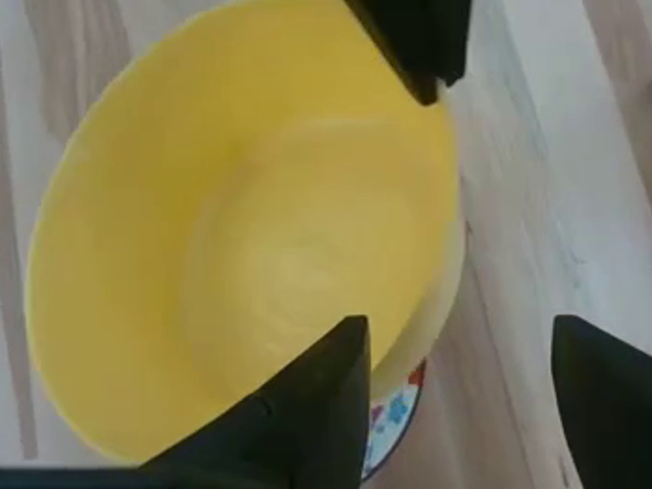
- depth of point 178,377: 18 centimeters
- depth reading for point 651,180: 30 centimeters
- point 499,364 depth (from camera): 30 centimeters
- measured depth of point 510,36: 33 centimeters
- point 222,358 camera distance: 18 centimeters
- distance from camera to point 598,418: 8 centimeters
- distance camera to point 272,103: 18 centimeters
